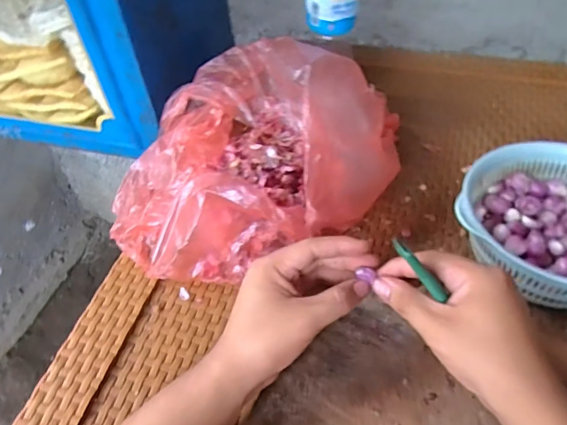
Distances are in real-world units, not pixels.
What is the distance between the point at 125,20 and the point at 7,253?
961mm

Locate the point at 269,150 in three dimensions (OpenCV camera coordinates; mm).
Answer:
(-17, -73, 575)

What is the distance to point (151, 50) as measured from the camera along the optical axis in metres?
0.647

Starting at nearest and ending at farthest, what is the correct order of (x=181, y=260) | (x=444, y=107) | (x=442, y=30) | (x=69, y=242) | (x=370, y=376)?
(x=370, y=376), (x=181, y=260), (x=444, y=107), (x=442, y=30), (x=69, y=242)

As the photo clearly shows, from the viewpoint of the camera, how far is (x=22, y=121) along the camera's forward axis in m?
0.806

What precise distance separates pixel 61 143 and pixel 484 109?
68.5cm

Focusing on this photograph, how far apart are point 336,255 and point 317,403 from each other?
0.127m

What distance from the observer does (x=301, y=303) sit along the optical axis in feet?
1.241

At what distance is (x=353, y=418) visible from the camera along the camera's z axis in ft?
1.332

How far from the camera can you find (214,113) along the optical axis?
0.618 m

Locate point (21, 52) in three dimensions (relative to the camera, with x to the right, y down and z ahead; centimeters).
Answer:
(-38.6, -23.6, 69.1)

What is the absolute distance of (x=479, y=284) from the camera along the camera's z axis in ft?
1.143

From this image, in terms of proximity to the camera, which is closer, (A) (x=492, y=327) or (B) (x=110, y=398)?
(A) (x=492, y=327)

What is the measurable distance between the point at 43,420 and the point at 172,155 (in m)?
0.305

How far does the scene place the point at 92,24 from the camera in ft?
1.944

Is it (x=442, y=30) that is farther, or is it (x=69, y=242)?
(x=69, y=242)

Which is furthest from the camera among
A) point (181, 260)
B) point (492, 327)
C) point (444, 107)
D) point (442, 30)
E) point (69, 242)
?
point (69, 242)

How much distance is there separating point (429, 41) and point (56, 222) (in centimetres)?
115.2

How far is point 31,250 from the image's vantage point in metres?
1.362

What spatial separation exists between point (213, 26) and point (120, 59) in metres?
0.241

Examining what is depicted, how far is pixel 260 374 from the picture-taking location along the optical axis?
0.370m

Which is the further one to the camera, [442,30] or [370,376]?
[442,30]

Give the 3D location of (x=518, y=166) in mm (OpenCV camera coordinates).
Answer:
(249, -49, 533)
